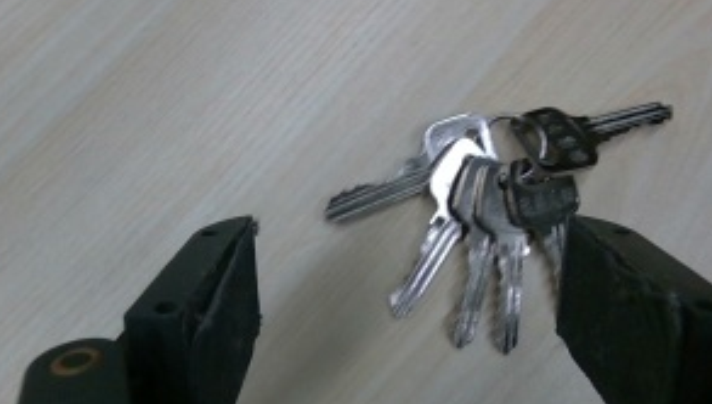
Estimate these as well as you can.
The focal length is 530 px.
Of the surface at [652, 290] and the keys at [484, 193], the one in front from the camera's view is the surface at [652, 290].
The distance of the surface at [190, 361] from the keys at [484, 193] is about 0.100 meters.
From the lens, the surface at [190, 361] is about 0.069 meters away.
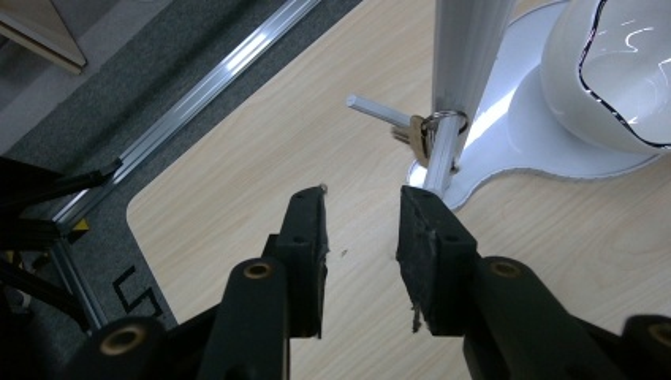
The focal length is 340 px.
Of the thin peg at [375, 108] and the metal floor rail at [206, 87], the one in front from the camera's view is the thin peg.
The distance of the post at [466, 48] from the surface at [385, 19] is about 0.313 meters.
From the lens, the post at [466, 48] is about 0.091 meters away.
